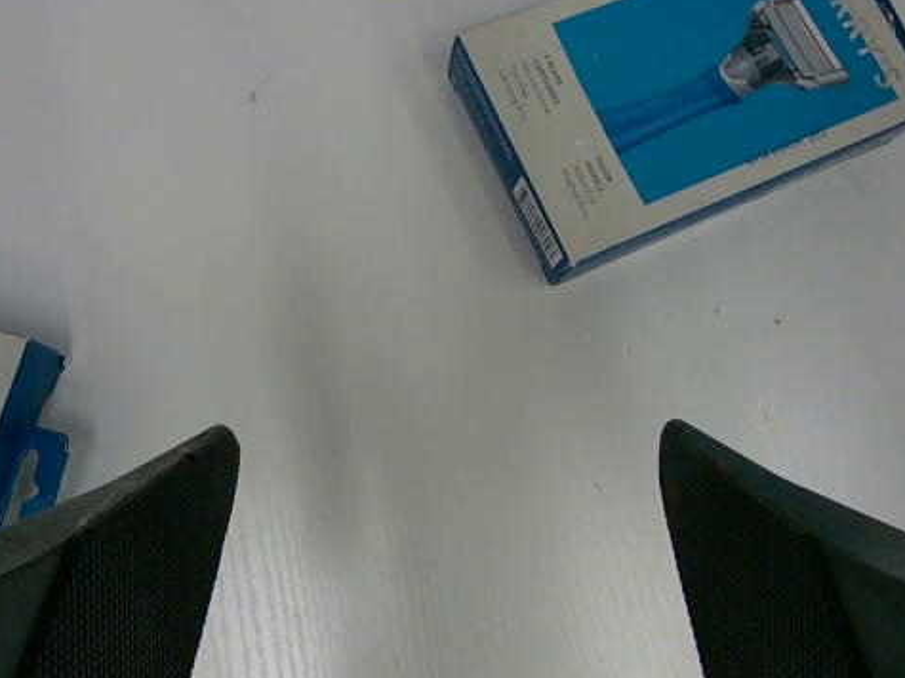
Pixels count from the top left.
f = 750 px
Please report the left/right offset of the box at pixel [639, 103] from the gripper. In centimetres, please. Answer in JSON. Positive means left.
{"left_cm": -8.3}
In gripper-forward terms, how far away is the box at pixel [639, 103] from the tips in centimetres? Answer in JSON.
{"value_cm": 20.0}
